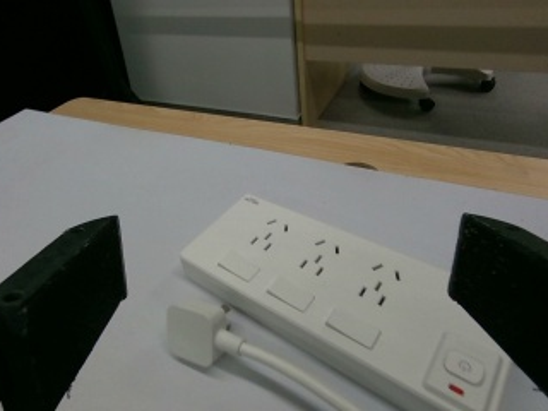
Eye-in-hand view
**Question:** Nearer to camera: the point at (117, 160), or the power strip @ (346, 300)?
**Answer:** It's the power strip @ (346, 300).

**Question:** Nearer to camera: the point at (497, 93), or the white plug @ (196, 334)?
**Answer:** It's the white plug @ (196, 334).

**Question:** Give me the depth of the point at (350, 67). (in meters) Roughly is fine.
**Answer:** Somewhere near 2.08 m.

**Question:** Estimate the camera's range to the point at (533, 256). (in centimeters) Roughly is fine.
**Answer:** 8 cm from the camera.

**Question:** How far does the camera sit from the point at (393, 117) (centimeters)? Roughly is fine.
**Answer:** I'd estimate 172 cm.

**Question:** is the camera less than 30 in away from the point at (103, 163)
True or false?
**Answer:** true

